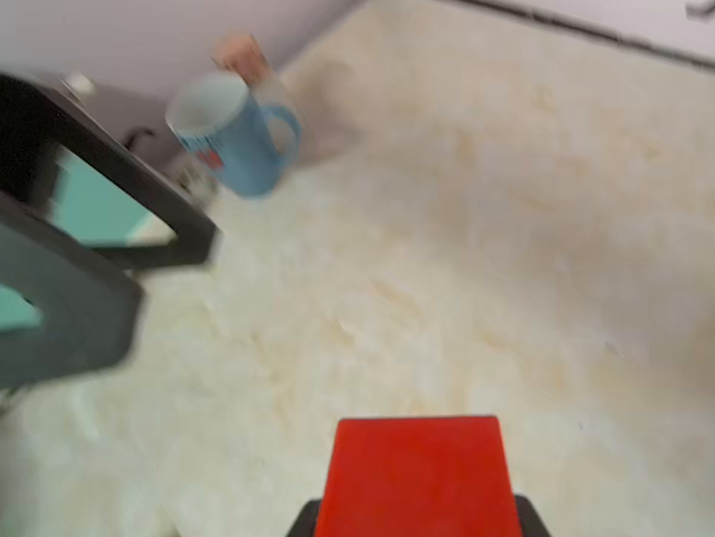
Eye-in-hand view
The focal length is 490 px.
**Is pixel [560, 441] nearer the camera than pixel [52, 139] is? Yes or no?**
no

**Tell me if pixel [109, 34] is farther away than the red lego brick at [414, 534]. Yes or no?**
yes

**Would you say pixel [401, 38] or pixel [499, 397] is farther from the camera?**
pixel [401, 38]

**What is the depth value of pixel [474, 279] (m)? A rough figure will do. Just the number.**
0.40

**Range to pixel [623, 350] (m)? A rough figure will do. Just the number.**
0.33

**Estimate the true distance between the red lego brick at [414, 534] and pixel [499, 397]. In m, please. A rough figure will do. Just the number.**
0.29

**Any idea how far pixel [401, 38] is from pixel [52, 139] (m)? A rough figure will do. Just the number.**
0.53

